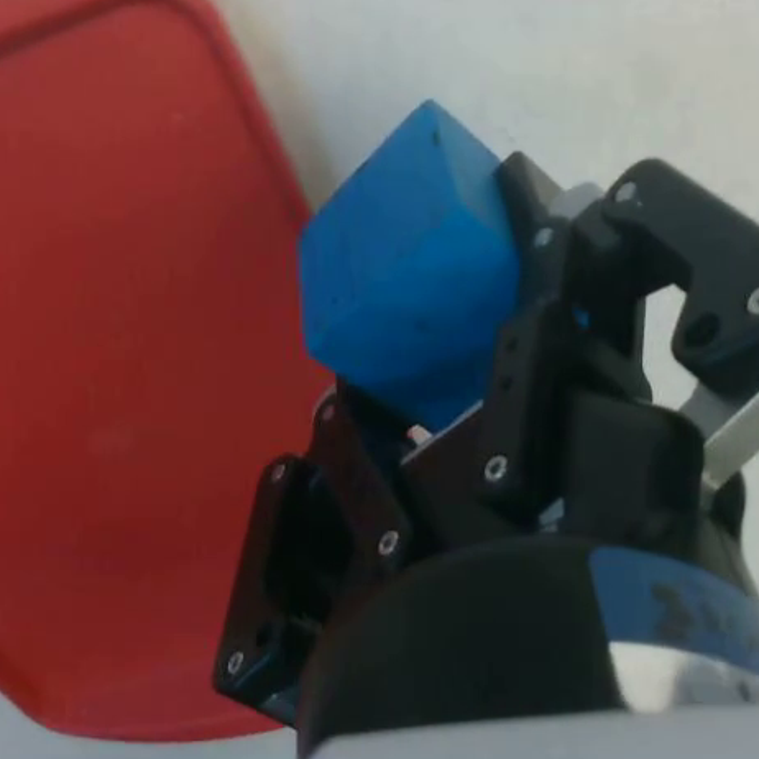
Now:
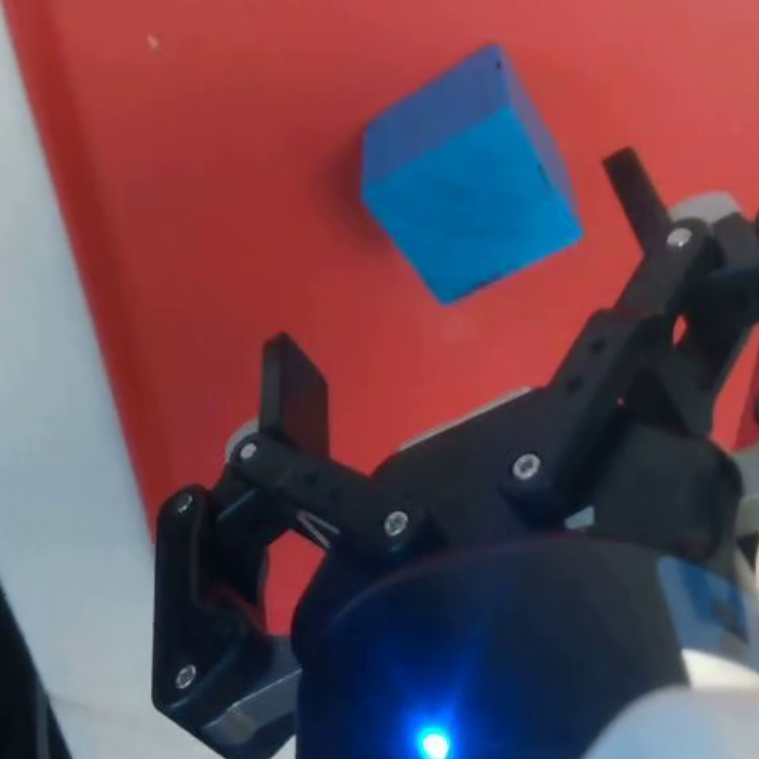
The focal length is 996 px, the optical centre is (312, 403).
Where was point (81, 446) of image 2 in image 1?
out of view
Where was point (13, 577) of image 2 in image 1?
out of view
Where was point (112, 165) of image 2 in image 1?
out of view
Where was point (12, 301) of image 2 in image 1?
out of view
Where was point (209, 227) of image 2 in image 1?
out of view
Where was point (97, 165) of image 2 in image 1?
out of view
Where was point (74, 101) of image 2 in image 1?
out of view
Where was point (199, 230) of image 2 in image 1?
out of view
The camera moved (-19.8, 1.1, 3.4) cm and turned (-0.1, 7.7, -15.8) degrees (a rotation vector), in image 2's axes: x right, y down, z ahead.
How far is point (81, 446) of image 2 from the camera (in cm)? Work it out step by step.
Same point in image 1: out of view, so can't triangulate
Depth by eye ≈ 44.1 cm
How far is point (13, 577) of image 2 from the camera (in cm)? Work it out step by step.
Same point in image 1: out of view, so can't triangulate
Depth by eye ≈ 50.4 cm
